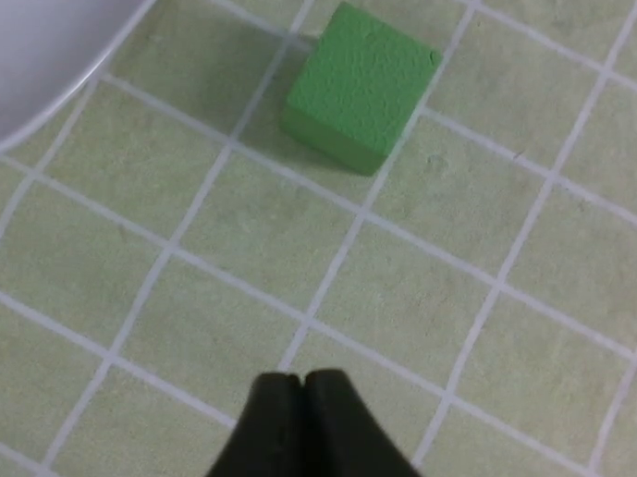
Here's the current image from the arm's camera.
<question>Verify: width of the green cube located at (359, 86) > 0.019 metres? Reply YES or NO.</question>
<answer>YES</answer>
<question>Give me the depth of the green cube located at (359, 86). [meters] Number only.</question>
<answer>0.241</answer>
